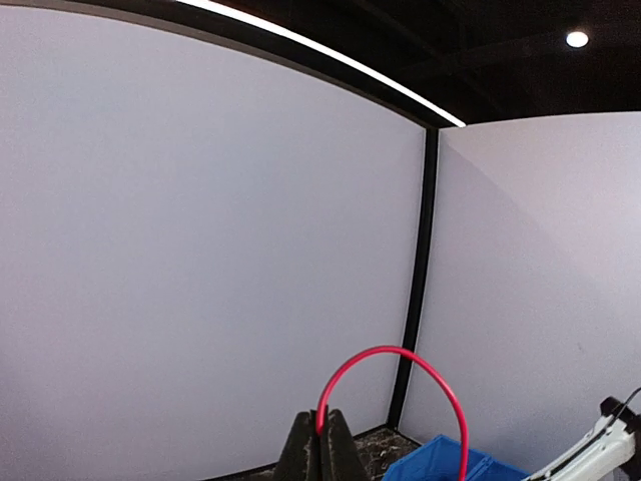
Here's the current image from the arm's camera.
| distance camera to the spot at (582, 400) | 22 inches. |
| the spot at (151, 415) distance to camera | 23 inches. |
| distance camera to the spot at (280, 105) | 27 inches. |
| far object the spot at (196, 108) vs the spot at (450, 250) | The spot at (450, 250). |
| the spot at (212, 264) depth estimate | 25 inches. |
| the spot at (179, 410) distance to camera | 24 inches. |
